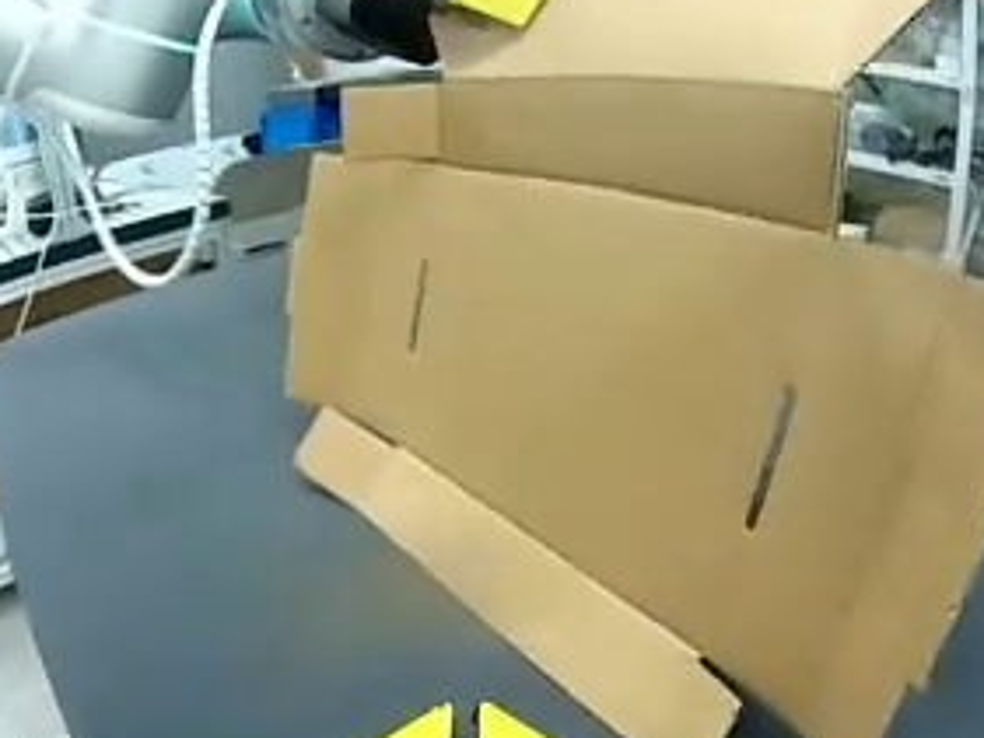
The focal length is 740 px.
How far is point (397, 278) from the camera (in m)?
0.339
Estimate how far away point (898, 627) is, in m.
0.156
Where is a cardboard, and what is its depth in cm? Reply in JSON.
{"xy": [607, 655], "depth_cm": 25.0}
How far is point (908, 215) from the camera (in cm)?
231.5
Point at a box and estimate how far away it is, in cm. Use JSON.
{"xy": [576, 288], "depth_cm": 26.1}
